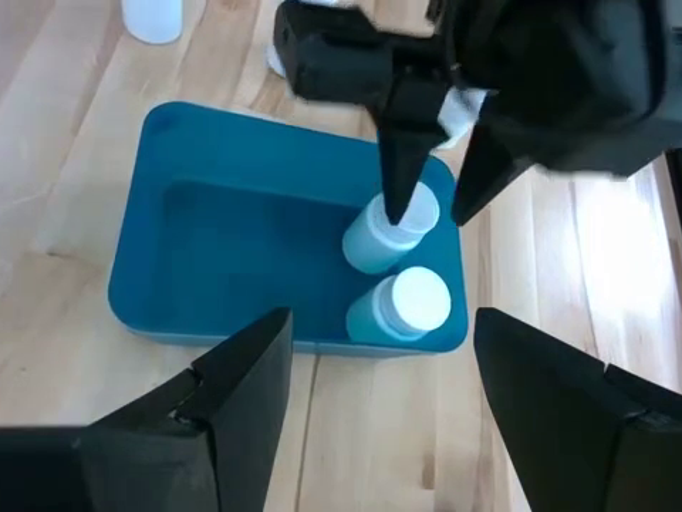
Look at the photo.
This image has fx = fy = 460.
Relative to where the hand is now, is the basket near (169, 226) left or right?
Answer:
left
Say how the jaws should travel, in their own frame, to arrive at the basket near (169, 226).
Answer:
left: 4.9 inches; down: 1.2 inches; forward: 7.2 inches
